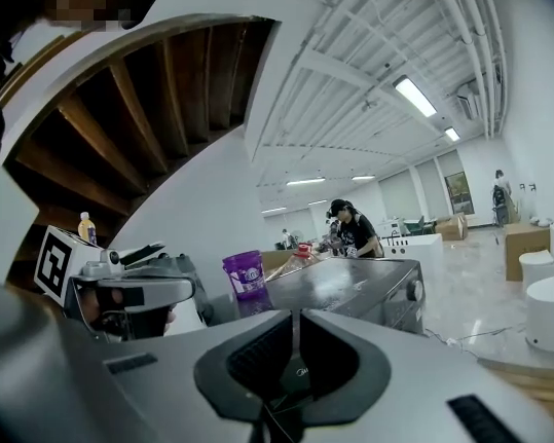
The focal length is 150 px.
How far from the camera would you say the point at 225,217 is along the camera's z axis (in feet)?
5.486

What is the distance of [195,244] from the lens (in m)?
1.505

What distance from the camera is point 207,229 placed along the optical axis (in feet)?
5.162

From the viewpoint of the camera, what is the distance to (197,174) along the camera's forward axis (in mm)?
1605

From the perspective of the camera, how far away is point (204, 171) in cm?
163.7

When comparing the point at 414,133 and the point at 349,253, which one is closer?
the point at 349,253

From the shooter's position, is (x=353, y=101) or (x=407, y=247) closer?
(x=353, y=101)

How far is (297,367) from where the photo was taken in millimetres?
213

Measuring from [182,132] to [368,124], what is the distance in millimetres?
2911

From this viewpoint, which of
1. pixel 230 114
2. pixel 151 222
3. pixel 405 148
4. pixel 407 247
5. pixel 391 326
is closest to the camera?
pixel 391 326

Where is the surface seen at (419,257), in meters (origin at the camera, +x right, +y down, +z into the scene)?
(2.513, 0.591, 2.058)

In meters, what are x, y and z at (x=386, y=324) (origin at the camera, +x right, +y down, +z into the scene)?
(0.263, 0.246, 0.275)

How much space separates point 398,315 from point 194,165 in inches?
77.69

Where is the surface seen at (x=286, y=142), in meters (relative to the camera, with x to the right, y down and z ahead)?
(0.145, -1.408, 2.640)

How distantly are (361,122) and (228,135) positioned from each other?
2220mm

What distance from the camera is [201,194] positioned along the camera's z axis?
5.264 ft

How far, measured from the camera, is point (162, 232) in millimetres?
1400

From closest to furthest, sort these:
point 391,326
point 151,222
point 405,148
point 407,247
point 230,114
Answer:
point 391,326 < point 151,222 < point 230,114 < point 407,247 < point 405,148

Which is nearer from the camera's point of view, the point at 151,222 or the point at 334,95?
the point at 151,222

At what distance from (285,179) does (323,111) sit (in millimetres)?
2486

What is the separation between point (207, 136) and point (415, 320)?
2072 mm

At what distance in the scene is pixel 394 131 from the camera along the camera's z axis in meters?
2.566

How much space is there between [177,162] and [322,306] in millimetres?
1837
